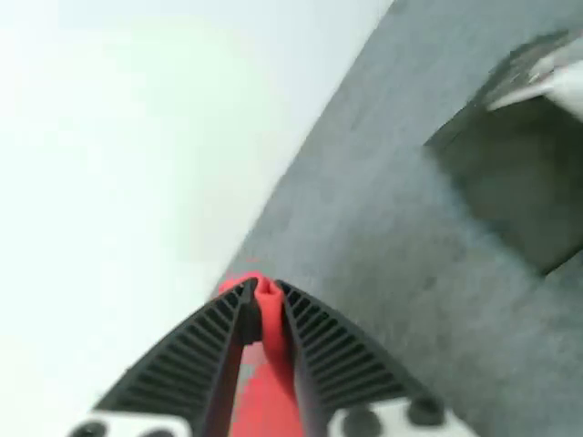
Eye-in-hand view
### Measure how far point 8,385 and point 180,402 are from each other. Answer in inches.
~17.6 in

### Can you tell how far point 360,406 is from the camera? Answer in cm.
~7.8 cm

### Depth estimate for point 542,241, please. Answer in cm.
~33.9 cm

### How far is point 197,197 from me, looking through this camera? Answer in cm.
~50.8 cm

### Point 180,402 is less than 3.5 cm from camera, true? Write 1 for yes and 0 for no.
0

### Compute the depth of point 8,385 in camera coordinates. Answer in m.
~0.415 m

